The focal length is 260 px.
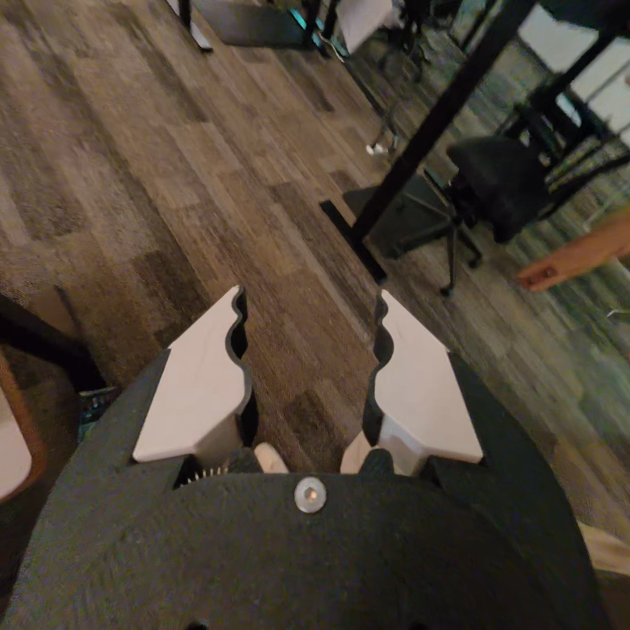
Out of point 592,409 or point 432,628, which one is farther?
point 592,409

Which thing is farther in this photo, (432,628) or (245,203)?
(245,203)

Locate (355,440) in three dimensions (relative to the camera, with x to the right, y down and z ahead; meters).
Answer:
(0.156, 0.488, 1.028)

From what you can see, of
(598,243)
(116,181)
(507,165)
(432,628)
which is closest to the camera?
(432,628)

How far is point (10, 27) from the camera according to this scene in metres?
1.281

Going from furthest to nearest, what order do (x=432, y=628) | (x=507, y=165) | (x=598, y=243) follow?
(x=598, y=243), (x=507, y=165), (x=432, y=628)

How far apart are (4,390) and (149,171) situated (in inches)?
50.97

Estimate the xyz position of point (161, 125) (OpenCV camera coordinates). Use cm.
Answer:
(-78.8, -97.4, 136.0)

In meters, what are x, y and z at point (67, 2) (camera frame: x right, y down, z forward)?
(-1.373, -1.735, 1.466)

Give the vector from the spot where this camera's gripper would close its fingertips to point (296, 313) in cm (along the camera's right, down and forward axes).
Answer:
(-8.4, 0.6, 106.6)

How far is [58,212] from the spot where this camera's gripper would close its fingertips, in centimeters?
139.3

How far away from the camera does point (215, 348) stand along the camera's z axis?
9.1 cm

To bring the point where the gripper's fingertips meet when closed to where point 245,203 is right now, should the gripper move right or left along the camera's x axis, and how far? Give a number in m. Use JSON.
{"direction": "left", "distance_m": 0.356}

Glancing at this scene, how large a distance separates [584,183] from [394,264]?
877 mm

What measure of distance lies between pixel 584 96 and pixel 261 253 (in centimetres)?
556.7

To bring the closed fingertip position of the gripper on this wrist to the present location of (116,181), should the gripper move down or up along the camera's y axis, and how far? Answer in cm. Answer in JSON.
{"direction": "up", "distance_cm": 57.4}

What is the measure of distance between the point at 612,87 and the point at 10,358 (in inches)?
267.33

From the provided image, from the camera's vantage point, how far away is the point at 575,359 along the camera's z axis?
1.766m

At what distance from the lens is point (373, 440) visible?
76 millimetres

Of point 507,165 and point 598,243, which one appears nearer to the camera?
point 507,165

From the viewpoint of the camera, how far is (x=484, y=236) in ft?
6.414

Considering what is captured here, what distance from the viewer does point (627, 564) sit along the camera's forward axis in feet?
1.029

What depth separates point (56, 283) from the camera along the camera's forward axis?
37.12 inches

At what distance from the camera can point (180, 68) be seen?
1.562 m

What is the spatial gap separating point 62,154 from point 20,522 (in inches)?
52.76

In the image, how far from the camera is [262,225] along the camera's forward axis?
4.396ft

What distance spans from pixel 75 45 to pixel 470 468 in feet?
7.625
